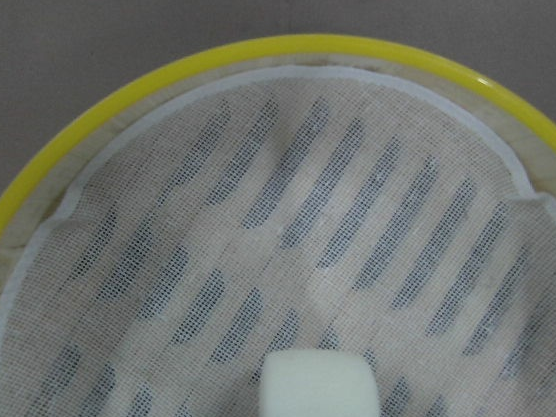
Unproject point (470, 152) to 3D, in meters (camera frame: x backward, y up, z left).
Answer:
(-0.166, 0.020, -0.069)

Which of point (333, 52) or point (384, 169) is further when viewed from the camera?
point (384, 169)

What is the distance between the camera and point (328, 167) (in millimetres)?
173

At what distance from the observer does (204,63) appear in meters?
0.136

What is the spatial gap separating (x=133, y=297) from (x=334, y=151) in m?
0.090

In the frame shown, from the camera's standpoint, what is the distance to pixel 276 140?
0.171 m

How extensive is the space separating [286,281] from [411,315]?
0.048 m

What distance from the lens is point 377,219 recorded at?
173 millimetres

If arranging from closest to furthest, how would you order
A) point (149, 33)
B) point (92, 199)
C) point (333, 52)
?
point (333, 52), point (92, 199), point (149, 33)

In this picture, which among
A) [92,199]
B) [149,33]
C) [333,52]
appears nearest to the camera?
[333,52]

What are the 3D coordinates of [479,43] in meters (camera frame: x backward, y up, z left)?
(-0.202, 0.073, -0.088)

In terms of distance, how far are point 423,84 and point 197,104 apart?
76mm

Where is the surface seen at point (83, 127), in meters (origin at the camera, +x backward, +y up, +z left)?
(-0.135, 0.024, 0.057)

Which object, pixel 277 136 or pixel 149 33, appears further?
pixel 149 33

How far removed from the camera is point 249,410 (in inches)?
6.65

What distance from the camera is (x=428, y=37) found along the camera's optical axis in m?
0.201

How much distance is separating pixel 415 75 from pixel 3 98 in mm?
166

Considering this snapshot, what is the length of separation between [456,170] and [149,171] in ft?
0.368

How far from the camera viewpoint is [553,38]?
7.98 inches

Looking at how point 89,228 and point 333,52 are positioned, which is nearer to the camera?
point 333,52

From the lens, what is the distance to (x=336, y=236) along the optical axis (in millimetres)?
173

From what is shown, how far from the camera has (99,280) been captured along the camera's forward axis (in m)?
0.166

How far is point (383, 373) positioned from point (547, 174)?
0.090 m
